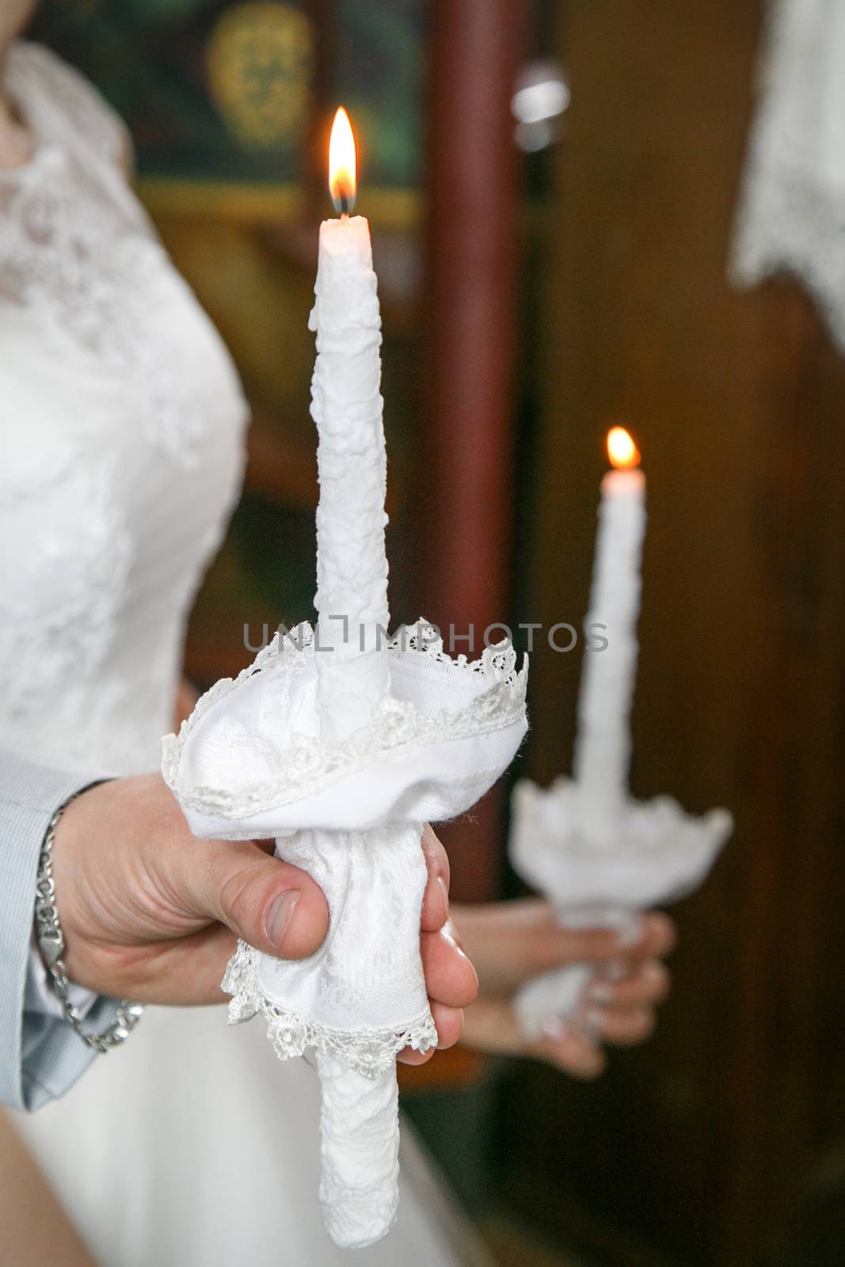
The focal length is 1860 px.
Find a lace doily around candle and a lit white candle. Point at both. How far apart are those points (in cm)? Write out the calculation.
Lace doily around candle: pixel (363, 770), depth ~ 46.8 cm
Lit white candle: pixel (350, 459), depth ~ 45.2 cm
Gap across the image ~ 7.7 cm
Depth gap = 46.8 - 45.2 = 1.6 cm
Total distance = sqrt(gap across the image**2 + depth gap**2) = sqrt(7.7**2 + 1.6**2) = 7.9 cm
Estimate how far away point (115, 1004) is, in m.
0.664
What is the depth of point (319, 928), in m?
0.494
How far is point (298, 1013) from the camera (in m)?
0.507
